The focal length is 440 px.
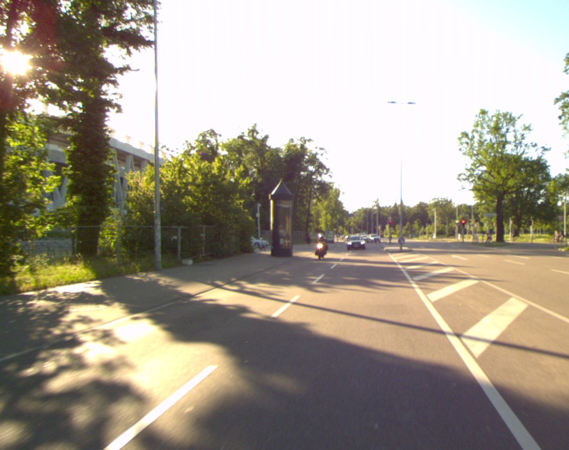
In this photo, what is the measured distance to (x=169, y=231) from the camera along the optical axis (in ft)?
86.5

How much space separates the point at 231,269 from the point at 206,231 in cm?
743

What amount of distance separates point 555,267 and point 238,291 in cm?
1233

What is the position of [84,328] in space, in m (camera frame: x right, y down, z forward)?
(-3.73, 2.03, 9.60)

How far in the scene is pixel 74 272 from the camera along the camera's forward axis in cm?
1956

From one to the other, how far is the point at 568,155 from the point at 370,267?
1325 inches

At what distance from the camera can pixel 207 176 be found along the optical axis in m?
30.7

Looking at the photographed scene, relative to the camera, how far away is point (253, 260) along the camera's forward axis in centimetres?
2815

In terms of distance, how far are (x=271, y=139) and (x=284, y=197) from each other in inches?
1721

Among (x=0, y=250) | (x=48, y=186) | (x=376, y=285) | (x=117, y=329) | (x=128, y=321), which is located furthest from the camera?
(x=48, y=186)

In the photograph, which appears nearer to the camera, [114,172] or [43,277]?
[43,277]

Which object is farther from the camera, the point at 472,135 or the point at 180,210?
the point at 472,135

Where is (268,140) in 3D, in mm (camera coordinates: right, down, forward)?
(-1618, -13452, 73173)

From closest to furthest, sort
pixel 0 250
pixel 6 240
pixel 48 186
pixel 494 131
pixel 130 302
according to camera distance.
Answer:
pixel 130 302 < pixel 6 240 < pixel 0 250 < pixel 48 186 < pixel 494 131

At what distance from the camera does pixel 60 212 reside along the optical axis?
65.7ft

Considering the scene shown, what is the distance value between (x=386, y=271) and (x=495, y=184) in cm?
3996

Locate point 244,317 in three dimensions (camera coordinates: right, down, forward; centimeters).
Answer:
(-71, 195, 952)

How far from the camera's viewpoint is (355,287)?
13418 mm

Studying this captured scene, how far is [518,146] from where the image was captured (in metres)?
50.8

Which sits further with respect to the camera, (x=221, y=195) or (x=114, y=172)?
(x=221, y=195)

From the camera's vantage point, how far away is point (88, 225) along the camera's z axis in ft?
78.3

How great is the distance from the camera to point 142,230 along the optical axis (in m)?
26.2

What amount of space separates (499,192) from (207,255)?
39.2m
